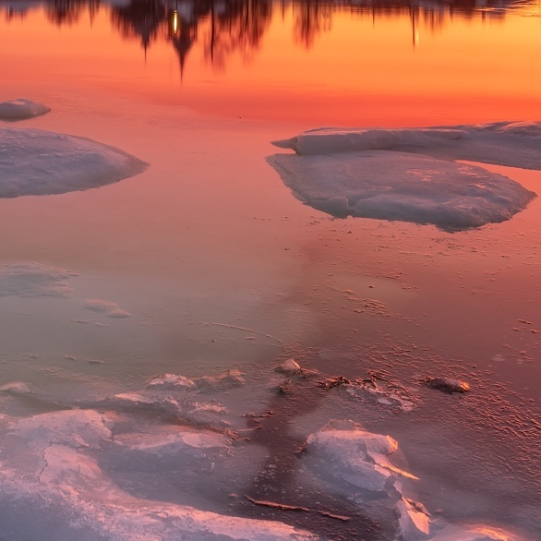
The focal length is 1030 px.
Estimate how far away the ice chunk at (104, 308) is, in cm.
597.7
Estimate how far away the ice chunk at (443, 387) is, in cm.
511.7
